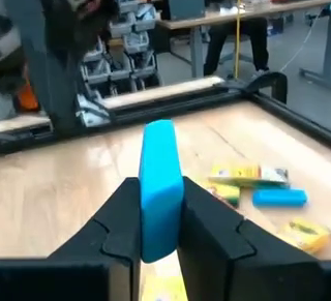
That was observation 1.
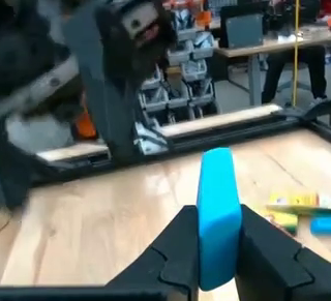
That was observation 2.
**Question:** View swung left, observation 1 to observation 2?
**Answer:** Yes

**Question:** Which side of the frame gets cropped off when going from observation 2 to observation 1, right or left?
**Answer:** Left

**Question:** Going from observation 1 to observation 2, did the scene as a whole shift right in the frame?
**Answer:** Yes

